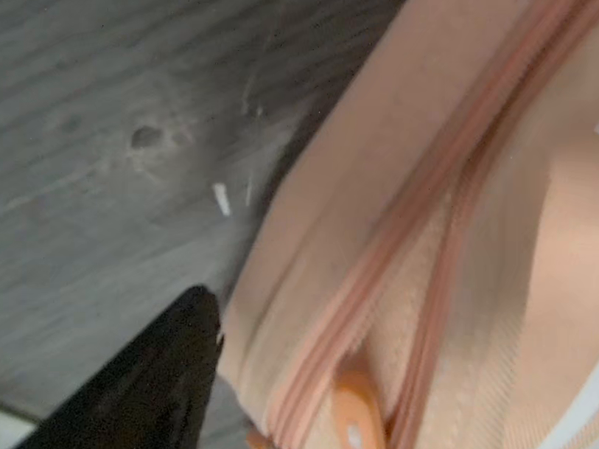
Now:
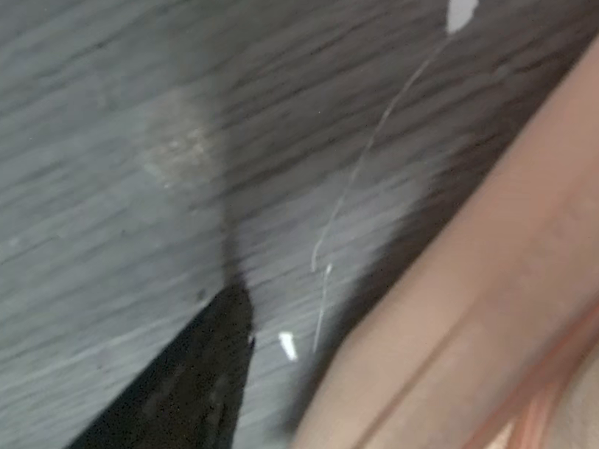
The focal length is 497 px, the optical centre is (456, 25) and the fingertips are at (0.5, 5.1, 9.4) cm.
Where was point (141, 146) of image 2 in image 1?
out of view
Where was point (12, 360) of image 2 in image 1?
out of view
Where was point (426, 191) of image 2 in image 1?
[349, 30]
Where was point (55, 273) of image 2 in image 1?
out of view
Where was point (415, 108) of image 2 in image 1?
out of view
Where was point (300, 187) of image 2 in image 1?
[231, 20]
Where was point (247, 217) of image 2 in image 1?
[179, 50]
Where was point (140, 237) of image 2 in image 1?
[73, 70]
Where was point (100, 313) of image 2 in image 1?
[32, 155]
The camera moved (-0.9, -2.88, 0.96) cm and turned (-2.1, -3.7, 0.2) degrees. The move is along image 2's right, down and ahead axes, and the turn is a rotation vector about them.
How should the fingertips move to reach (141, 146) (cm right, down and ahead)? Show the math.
Match in image 1: out of view, so can't triangulate
Depth by eye ≈ 7.5 cm
Right of the camera = (x − centre x) × depth / focal length = (141 − 456) × 7.5 / 497 = -4.8 cm
Down from the camera = (y − centre y) × depth / focal length = (146 − 25) × 7.5 / 497 = 1.8 cm
From the fingertips = (right, down, depth) − fingertips = (-4.8, 1.8, 7.5) − (0.5, 5.1, 9.4) = (-5.3, -3.3, -1.9) cm
Would the fingertips close on that exact spot? no
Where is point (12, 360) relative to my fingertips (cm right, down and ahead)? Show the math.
Match in image 1: out of view, so can't triangulate
Depth by eye ≈ 9.1 cm
Right of the camera ≈ -8.2 cm
Down from the camera ≈ 5.8 cm
From the fingertips = (right, down, depth) − fingertips = (-8.2, 5.8, 9.1) − (0.5, 5.1, 9.4) = (-8.7, 0.7, -0.3) cm
Would the fingertips close on that exact spot? no
